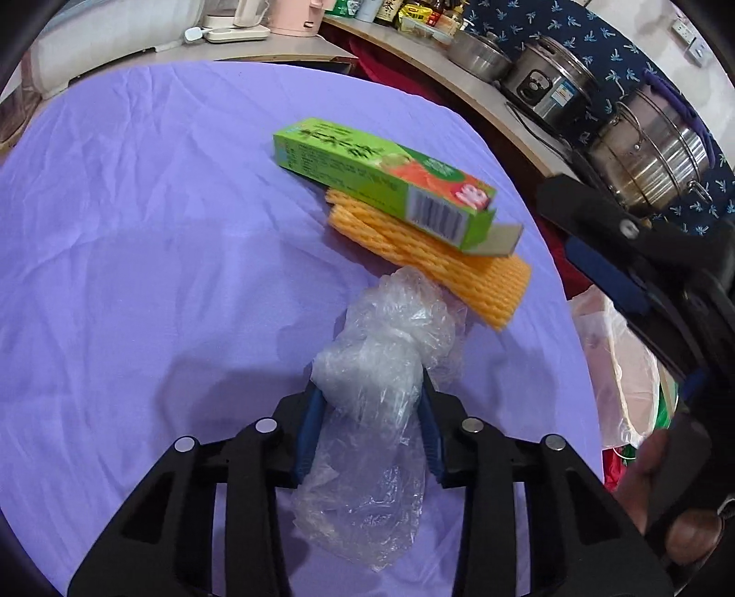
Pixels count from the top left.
(1) pixel (336,380) further from lens than pixel (301,429)
Write 1 for yes and 0 for no.
Solution: 1
(2) Work out how far pixel (284,367) is from the camera's viewpoint.
Solution: about 0.128 m
(3) Range to pixel (264,362)?
Solution: about 0.126 m
(4) If I'm looking through this camera, how far away is pixel (308,292)?
Solution: about 0.151 m
